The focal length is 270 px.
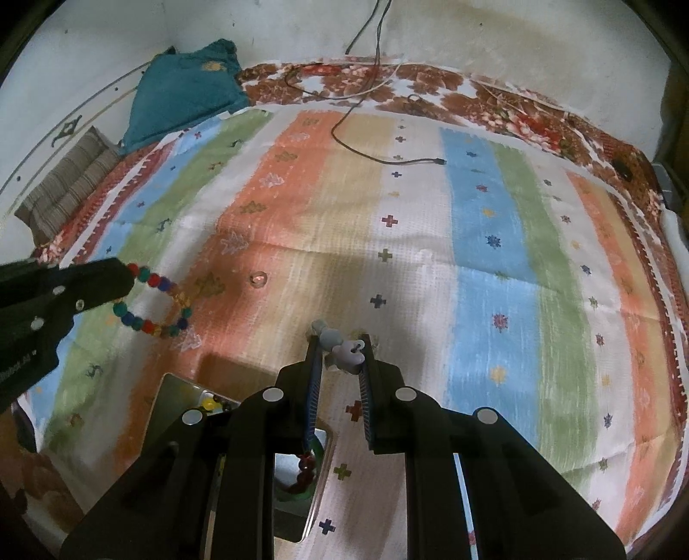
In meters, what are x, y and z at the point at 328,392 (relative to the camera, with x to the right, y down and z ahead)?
(-0.014, 0.098, 0.221)

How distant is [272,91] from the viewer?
23.94 inches

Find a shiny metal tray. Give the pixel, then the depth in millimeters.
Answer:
[172, 388], 165 millimeters

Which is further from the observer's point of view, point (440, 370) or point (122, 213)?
point (122, 213)

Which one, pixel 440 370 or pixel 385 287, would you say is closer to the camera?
pixel 440 370

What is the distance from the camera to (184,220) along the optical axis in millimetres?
334

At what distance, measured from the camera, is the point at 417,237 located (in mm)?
308

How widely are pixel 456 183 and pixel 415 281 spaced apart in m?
0.204

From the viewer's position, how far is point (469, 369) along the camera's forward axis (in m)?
0.224

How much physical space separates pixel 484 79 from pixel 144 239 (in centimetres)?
97.3

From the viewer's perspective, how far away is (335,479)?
17.7 centimetres

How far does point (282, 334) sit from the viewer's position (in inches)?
9.86

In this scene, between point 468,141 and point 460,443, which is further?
point 468,141

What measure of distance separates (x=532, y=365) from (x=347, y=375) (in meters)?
0.197

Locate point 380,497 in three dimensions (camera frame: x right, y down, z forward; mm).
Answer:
(30, 177, 164)

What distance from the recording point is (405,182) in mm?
367

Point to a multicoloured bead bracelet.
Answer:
[157,307]

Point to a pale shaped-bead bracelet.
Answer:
(345,351)

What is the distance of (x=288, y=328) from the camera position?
254 millimetres

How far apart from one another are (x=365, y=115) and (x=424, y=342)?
1.623 feet
